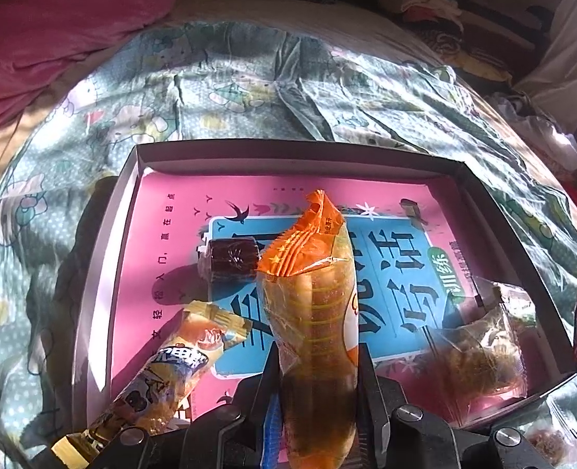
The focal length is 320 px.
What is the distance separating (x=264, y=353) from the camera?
0.544 feet

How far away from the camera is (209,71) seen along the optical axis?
1.323 ft

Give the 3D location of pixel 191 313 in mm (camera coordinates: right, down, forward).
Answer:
(-50, 39, 157)

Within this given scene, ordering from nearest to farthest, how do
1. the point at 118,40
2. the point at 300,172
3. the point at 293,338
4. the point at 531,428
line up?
the point at 293,338 < the point at 531,428 < the point at 300,172 < the point at 118,40

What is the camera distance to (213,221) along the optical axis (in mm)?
225

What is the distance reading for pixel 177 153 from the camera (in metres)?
0.24

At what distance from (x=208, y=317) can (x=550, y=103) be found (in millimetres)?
1791

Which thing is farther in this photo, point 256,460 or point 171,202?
point 171,202

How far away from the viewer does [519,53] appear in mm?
1185

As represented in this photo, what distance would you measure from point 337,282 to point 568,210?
0.43 meters

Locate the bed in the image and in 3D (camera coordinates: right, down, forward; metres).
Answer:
(236, 84), at (-0.071, -0.195, 0.384)

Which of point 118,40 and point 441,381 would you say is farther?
point 118,40

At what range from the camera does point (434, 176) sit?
0.29m

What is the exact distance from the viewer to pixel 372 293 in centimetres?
19.9

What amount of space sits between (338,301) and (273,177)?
0.634 feet

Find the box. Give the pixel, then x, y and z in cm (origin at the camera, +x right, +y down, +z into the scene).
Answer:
(298,154), at (0.8, -6.6, 26.3)

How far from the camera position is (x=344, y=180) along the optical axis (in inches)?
10.75

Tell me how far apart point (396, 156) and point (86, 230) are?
26.0 centimetres

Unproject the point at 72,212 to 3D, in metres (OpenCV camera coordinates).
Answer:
(-0.162, -0.021, 0.203)
